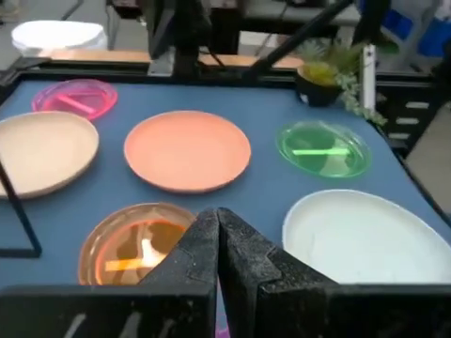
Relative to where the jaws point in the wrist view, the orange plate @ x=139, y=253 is 0.158 m down.
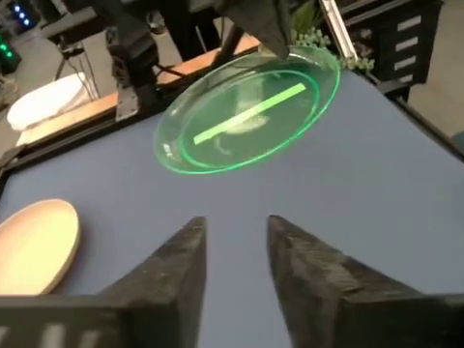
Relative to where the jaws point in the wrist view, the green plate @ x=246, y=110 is 0.016 m up.
